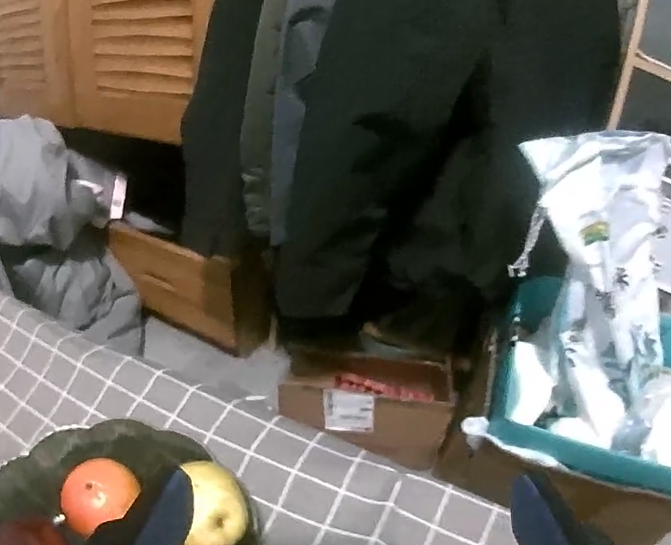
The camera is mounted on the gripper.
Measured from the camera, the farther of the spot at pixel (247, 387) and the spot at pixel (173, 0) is the spot at pixel (247, 387).
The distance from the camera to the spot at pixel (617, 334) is 47 cm.
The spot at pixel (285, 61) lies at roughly 51 cm from the camera.
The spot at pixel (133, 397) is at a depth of 42 cm.
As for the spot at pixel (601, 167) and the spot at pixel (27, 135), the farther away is the spot at pixel (27, 135).
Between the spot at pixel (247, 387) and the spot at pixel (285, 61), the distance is 62 cm.
